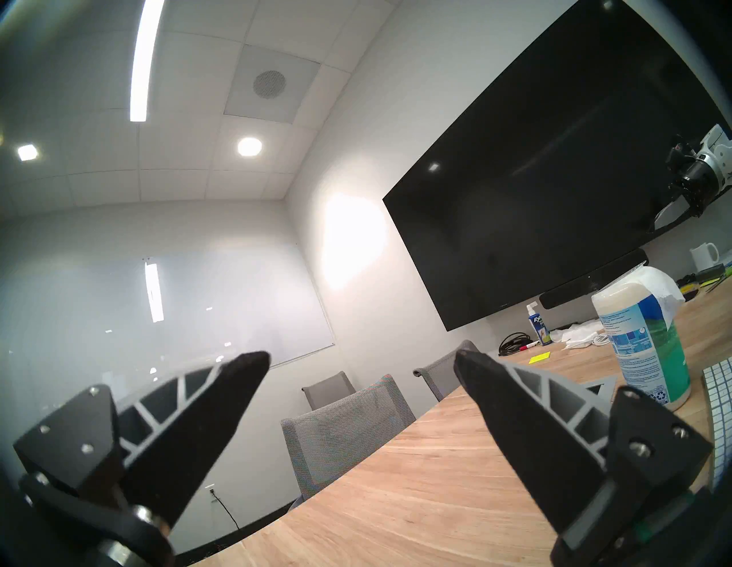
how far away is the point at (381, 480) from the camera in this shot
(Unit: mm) 591 mm
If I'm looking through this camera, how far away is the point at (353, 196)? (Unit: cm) 224.9 cm
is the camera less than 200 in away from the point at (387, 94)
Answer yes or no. yes
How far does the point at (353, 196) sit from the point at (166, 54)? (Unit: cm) 162.1 cm
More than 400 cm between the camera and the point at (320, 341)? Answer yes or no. no
